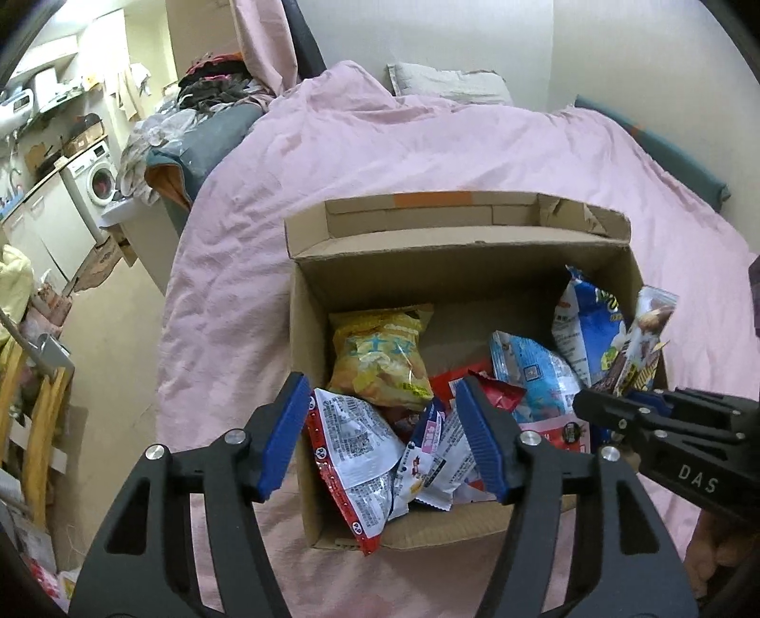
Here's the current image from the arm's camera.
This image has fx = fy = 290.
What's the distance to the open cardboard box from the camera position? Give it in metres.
0.182 m
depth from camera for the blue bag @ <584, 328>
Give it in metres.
0.184 m
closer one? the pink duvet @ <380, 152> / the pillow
the pink duvet
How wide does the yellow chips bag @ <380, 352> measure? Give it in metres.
0.064 m
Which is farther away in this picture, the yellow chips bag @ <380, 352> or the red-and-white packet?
the yellow chips bag
